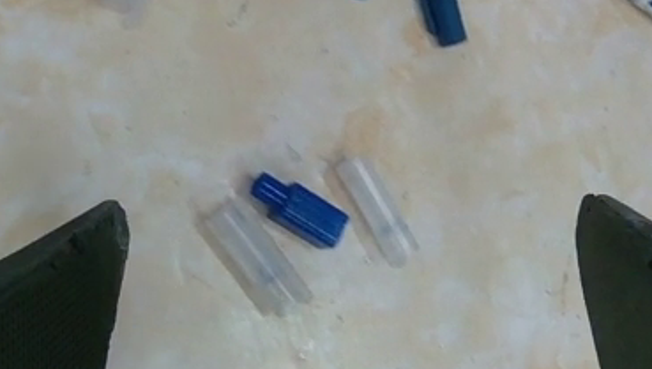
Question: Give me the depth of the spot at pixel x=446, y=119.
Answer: 11.7 inches

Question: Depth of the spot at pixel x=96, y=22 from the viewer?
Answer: 9.4 inches

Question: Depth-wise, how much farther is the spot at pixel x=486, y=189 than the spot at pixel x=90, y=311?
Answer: 6.9 inches

